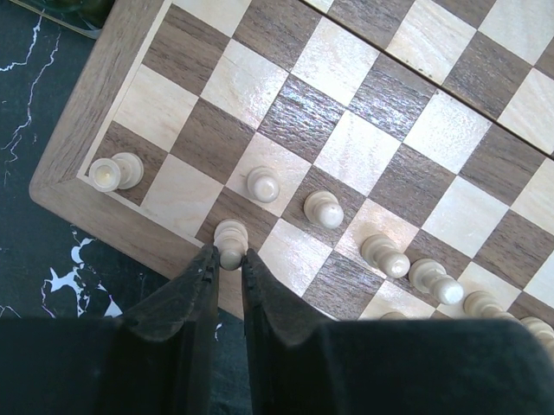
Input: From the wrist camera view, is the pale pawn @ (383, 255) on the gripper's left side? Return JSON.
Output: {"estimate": false}
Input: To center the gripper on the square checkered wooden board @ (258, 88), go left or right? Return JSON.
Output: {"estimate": "right"}
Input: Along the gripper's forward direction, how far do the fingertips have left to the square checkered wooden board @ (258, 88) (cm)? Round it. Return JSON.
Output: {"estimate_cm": 7}
